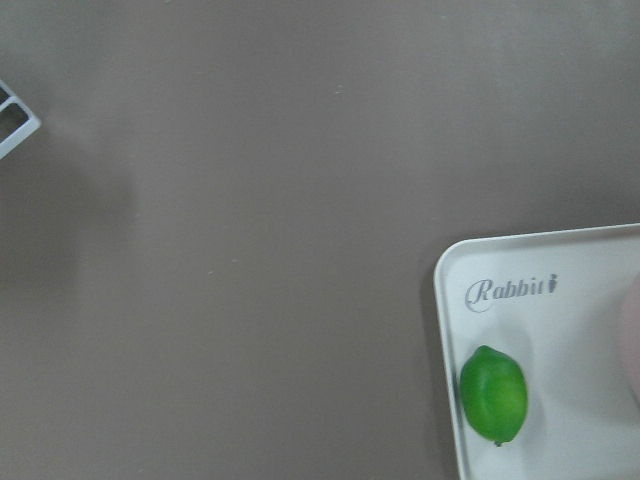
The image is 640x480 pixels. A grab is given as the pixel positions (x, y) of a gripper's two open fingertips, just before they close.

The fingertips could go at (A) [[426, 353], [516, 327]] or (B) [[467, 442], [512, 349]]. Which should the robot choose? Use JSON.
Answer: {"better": "B", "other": "slips"}

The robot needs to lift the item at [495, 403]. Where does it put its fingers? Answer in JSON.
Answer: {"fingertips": [[472, 443], [492, 339]]}

